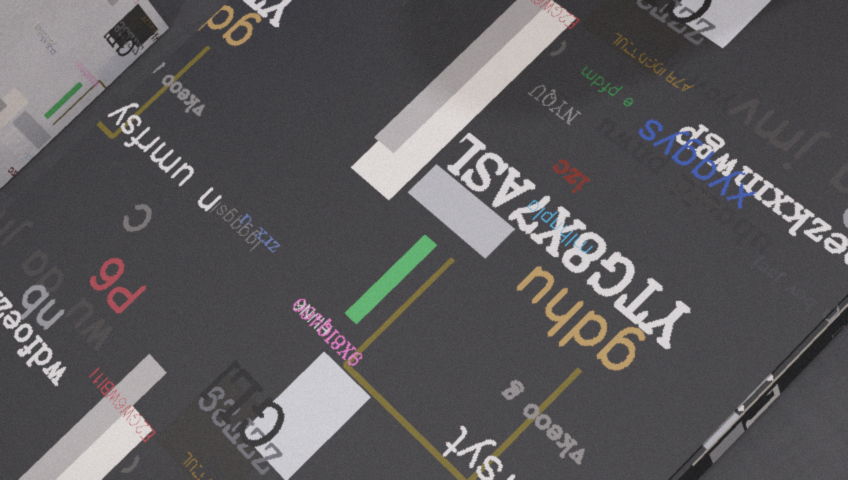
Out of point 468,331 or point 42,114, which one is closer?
point 468,331

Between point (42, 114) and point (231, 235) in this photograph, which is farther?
point (42, 114)

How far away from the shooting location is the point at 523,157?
334 millimetres

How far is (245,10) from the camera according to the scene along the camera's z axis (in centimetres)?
37.8

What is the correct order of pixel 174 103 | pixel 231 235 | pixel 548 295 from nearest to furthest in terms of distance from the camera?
1. pixel 548 295
2. pixel 231 235
3. pixel 174 103

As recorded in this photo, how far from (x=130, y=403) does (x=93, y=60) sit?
0.310 ft

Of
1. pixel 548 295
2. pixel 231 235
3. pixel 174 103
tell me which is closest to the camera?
pixel 548 295

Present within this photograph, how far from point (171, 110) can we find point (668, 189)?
0.123 m

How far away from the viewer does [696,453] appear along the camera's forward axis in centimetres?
29.3

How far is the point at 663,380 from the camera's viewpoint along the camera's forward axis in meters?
0.301

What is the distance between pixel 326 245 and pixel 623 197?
0.215 feet

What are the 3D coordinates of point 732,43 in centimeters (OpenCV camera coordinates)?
(6.6, -4.2, 33.2)

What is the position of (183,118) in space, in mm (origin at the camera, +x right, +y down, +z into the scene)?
(-57, -29, 368)

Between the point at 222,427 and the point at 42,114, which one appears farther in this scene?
the point at 42,114

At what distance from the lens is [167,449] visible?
327 mm

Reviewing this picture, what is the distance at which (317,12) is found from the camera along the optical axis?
0.370 m

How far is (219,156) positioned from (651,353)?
0.115 meters

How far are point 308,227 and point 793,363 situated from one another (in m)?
0.110

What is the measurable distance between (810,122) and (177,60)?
152 mm

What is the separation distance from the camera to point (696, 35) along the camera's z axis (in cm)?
33.5

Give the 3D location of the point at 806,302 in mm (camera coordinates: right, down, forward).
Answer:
(74, 12, 300)

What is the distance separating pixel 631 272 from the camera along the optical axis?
0.314m

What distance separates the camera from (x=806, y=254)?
30.4 cm
